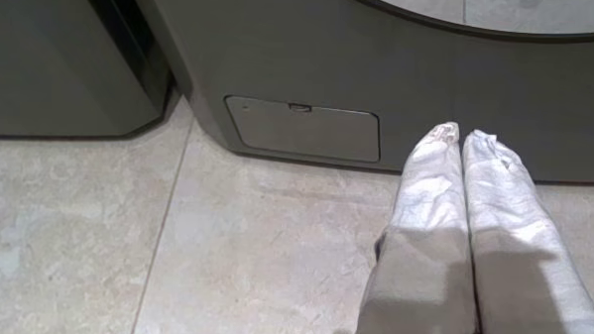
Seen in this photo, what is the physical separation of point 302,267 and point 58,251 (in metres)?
0.28

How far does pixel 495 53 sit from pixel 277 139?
0.29 m

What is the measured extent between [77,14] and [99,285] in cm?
30.2

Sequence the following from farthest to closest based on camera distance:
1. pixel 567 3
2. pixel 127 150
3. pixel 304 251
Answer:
pixel 127 150, pixel 304 251, pixel 567 3

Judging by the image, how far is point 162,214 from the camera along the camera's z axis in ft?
2.64

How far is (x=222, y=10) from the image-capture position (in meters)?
0.56

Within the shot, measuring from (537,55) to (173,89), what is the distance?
0.50m

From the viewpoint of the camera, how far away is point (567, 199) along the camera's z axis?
2.434 feet

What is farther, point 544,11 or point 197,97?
point 197,97

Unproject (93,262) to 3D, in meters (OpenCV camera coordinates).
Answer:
(-0.228, 0.109, 0.787)

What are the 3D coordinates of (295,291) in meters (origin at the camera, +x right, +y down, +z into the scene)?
(-0.001, 0.140, 0.739)

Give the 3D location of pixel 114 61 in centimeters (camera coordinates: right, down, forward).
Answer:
(-18.7, -10.9, 72.6)

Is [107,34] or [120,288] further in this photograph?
[120,288]

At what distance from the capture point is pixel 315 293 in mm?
735

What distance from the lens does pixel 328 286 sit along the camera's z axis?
73.6 cm

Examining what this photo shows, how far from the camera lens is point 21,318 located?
2.525 feet

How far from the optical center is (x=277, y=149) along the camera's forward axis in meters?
0.78

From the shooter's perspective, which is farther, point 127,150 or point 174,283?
point 127,150

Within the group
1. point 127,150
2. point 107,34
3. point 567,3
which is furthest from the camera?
point 127,150

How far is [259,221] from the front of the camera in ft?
2.57

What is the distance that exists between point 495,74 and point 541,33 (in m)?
0.08

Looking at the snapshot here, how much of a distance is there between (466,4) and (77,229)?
1.767 ft

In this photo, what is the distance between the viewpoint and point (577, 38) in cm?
49.9
